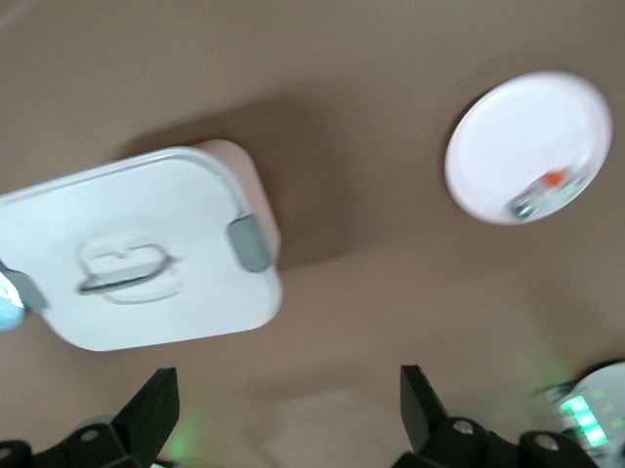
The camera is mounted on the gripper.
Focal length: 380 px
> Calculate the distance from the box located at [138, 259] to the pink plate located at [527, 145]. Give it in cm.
49.4 cm
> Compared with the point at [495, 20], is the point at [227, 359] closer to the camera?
No
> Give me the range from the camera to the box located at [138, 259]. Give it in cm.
43.9 cm
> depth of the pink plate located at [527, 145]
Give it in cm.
46.9 cm
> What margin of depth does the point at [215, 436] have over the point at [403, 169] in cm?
34.2 cm
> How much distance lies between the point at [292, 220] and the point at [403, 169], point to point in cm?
17.7 cm
